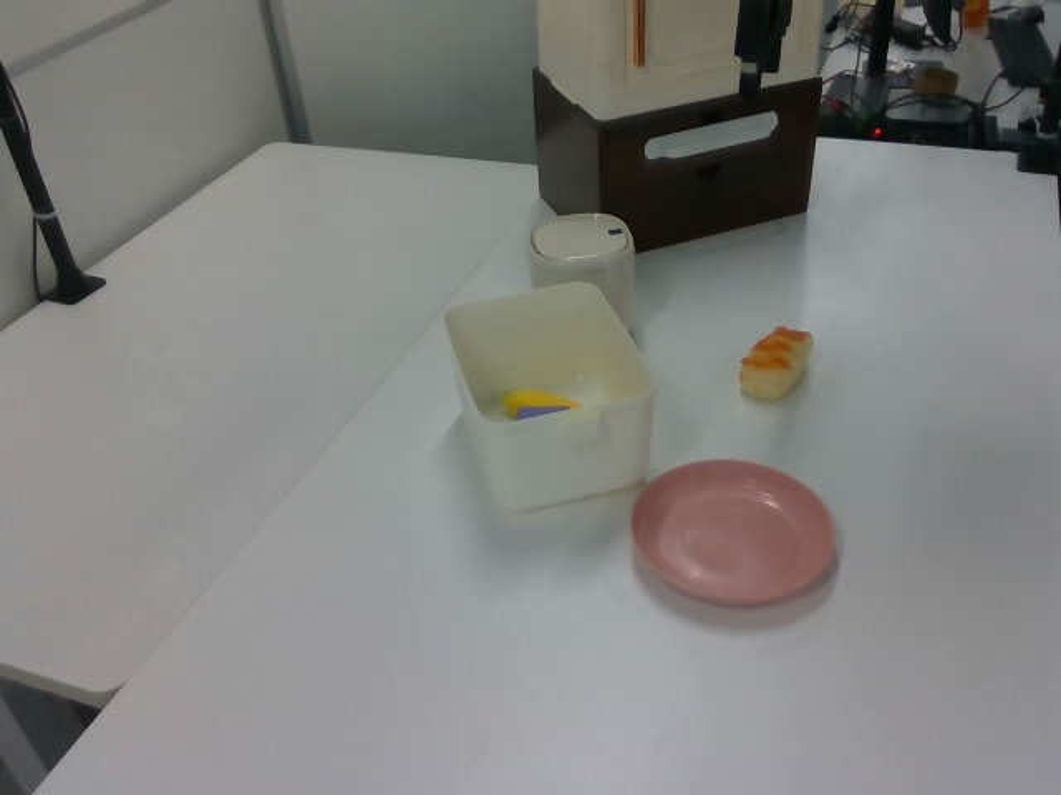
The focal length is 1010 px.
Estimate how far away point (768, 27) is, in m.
1.039
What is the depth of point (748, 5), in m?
1.006
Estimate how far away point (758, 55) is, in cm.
102.3
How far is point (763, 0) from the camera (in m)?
1.002
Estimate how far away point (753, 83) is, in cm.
105.5
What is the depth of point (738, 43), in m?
1.024
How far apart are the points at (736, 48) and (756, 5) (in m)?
0.045
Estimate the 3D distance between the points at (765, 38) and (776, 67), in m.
0.103
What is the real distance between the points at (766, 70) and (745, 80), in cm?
10.1
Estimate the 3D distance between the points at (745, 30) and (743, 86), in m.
0.062
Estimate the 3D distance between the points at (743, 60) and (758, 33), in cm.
3.7
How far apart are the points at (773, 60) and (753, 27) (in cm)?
13.0
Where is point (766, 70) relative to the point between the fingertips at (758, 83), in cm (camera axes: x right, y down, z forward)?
1.7, -2.5, 3.3
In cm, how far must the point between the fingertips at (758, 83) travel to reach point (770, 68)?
4.5
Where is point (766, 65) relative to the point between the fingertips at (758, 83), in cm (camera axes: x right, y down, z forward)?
1.6, -3.0, 3.0
